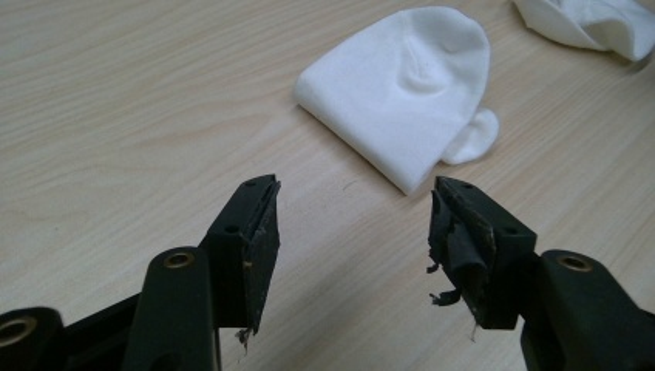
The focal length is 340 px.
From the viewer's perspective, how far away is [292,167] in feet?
0.544

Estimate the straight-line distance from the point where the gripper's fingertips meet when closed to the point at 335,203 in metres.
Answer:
0.044

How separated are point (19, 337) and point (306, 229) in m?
0.105

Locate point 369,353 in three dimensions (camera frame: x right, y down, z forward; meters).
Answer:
(0.016, 0.062, 0.124)

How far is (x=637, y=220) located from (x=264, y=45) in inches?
8.89

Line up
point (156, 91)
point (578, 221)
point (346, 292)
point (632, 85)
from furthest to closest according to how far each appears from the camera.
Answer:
point (632, 85) → point (156, 91) → point (578, 221) → point (346, 292)

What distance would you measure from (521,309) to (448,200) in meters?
0.032

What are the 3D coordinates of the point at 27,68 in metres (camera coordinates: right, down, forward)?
(-0.170, -0.066, 0.188)

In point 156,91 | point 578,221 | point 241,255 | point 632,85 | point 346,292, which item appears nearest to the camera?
point 241,255

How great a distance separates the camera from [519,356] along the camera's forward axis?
128 millimetres

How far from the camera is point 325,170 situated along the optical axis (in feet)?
0.545

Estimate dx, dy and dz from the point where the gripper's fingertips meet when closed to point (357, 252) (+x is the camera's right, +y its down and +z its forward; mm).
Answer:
(3, 21, 31)

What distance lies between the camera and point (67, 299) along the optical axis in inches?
4.98

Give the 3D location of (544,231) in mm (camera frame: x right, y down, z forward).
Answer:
(102, 21, 157)

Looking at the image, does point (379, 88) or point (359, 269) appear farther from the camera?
point (379, 88)

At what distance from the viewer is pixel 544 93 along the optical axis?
0.210 meters

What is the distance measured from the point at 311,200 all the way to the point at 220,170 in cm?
4.7

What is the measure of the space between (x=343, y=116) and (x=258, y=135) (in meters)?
0.045

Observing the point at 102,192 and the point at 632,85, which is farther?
the point at 632,85

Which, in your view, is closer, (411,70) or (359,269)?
(359,269)

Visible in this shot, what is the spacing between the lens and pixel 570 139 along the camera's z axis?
19.0 centimetres

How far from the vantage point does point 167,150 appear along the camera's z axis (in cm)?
16.5

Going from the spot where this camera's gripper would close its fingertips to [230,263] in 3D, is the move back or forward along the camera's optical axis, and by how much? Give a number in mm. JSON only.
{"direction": "back", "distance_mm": 43}

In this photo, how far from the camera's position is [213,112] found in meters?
0.181

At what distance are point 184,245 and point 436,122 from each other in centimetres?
13.1

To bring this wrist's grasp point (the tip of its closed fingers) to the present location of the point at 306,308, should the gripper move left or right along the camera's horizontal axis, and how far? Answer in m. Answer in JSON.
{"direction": "left", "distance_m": 0.018}

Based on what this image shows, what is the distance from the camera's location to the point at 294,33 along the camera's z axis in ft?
0.732
